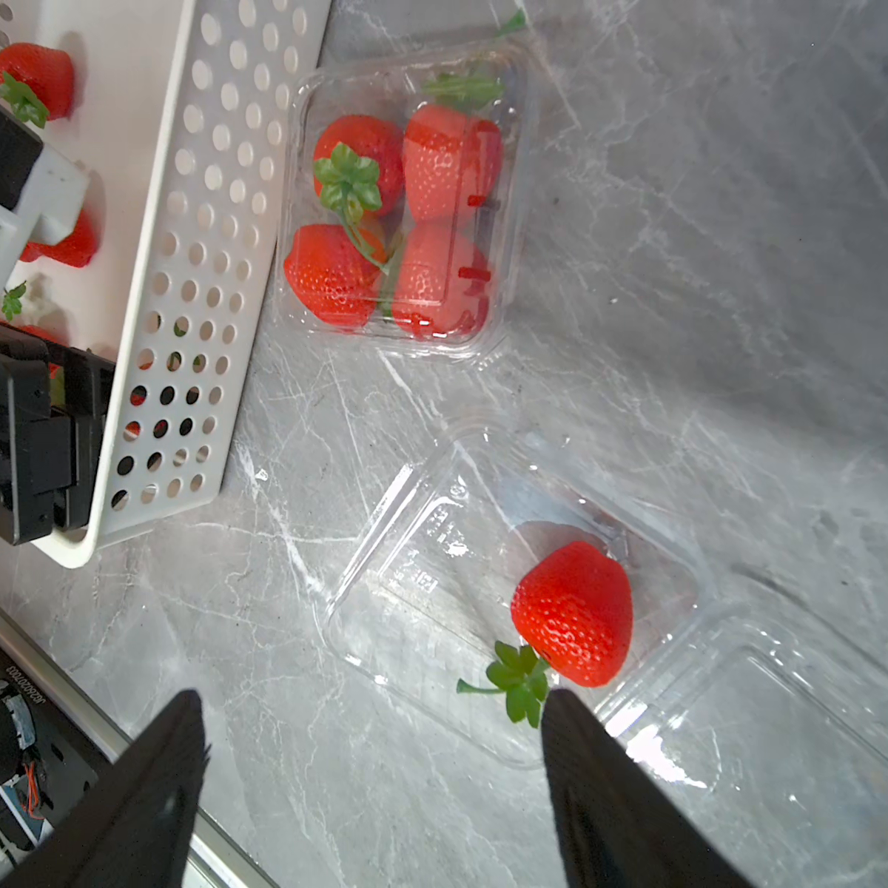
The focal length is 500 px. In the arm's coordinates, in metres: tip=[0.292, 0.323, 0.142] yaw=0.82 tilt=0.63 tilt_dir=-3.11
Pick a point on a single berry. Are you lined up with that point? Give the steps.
Single berry: pixel (573, 611)
Spot straight below the gripper: (516, 556)
Gap right in the image ≈ 0.027 m
Gap up in the image ≈ -0.005 m
Image right, in the arm's axes = (cos(yaw), sin(yaw)) = (cos(0.82), sin(0.82)) = (0.682, 0.731)
Image up, in the arm's axes = (-sin(yaw), cos(yaw)) = (-0.731, 0.682)
Move = gap right × image right + gap up × image up = 0.027 × (0.682, 0.731) + (-0.005) × (-0.731, 0.682) = (0.022, 0.016) m
Target = tip + move = (0.292, 0.323) + (0.022, 0.016) = (0.314, 0.339) m
Distance to move = √(0.022² + 0.016²) = 0.027 m
Lined up (within 0.02 m)? 0.027 ≥ 0.02, so no
